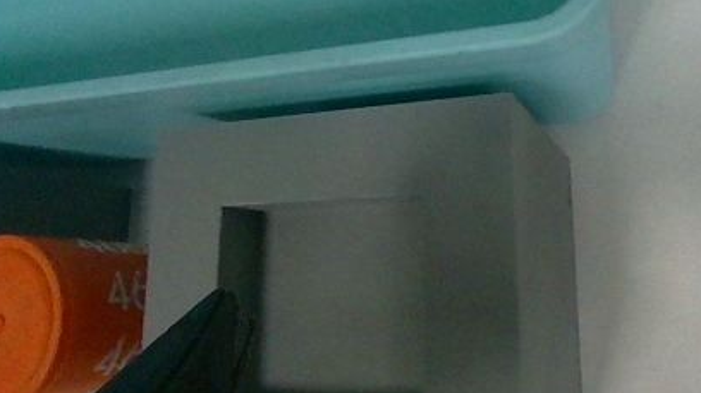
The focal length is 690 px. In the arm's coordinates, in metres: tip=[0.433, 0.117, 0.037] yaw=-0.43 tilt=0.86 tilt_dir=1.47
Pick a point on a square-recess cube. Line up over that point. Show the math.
Square-recess cube: at (390, 241)
Where the gripper would land: (546, 308)
Error right in the image ≈ -0.034 m
Error up in the image ≈ 0.014 m
Image right, in the arm's axes = (cos(yaw), sin(yaw)) = (cos(-0.43), sin(-0.43)) = (0.909, -0.417)
Image up, in the arm's axes = (-sin(yaw), cos(yaw)) = (0.417, 0.909)
Move = error right · image right + error up · image up = -0.034 · (0.909, -0.417) + 0.014 · (0.417, 0.909) = (-0.025, 0.027) m
New position = tip + move = (0.433, 0.117) + (-0.025, 0.027) = (0.408, 0.144) m
Length of the move = √((-0.025)² + 0.027²) = 0.037 m
Lined up before moving (within 0.02 m)? 0.037 ≥ 0.02, so no
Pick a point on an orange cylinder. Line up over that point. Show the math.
Orange cylinder: at (36, 314)
Where the gripper would land: (546, 308)
Error right in the image ≈ -0.127 m
Error up in the image ≈ -0.003 m
Image right, in the arm's axes = (cos(yaw), sin(yaw)) = (cos(-0.43), sin(-0.43)) = (0.909, -0.417)
Image up, in the arm's axes = (-sin(yaw), cos(yaw)) = (0.417, 0.909)
Move = error right · image right + error up · image up = -0.127 · (0.909, -0.417) + (-0.003) · (0.417, 0.909) = (-0.117, 0.050) m
New position = tip + move = (0.433, 0.117) + (-0.117, 0.050) = (0.316, 0.167) m
Length of the move = √((-0.117)² + 0.050²) = 0.127 m
Lined up before moving (within 0.02 m)? 0.127 ≥ 0.02, so no
